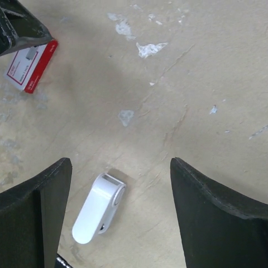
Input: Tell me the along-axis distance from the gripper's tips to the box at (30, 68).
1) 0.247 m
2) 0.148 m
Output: 2
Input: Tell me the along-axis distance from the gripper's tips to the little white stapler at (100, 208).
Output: 0.007 m
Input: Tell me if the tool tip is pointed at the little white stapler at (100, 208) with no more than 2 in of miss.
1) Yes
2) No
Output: 2
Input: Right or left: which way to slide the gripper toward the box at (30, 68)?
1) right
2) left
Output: 2
